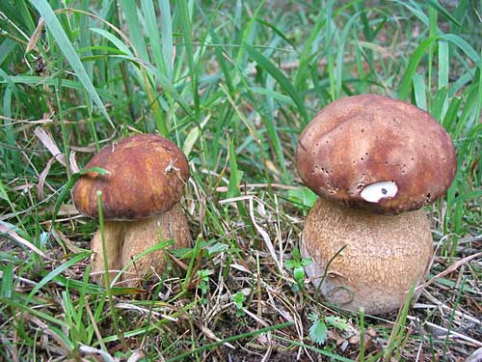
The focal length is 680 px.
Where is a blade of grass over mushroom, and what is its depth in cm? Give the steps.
Pixel: (70, 186)
Opposite edges: (52, 223), (93, 167)
Size in pixels = √((93 − 52)² + (223 − 167)²) = 69 px
Actual size ≈ 3.5 cm
Depth = focal length × actual size / size in pixels = 680 × 3.5 / 69 = 34.5 cm
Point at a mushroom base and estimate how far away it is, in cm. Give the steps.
Pixel: (365, 255)
Opposite edges: (302, 244), (428, 265)
Size in pixels = √((428 − 302)² + (265 − 244)²) = 128 px
Actual size ≈ 6.7 cm
Depth = focal length × actual size / size in pixels = 680 × 6.7 / 128 = 35.6 cm
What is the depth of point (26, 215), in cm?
37.8
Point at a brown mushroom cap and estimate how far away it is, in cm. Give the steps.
Pixel: (377, 154)
Opposite edges: (298, 145), (456, 164)
Size in pixels = √((456 − 298)² + (164 − 145)²) = 159 px
Actual size ≈ 7.7 cm
Depth = focal length × actual size / size in pixels = 680 × 7.7 / 159 = 32.9 cm
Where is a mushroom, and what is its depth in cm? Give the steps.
Pixel: (371, 199)
Opposite edges: (365, 311), (381, 97)
Size in pixels = √((381 − 365)² + (311 − 97)²) = 215 px
Actual size ≈ 10.8 cm
Depth = focal length × actual size / size in pixels = 680 × 10.8 / 215 = 34.2 cm
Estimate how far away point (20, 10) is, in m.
0.389
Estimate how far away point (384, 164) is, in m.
0.322
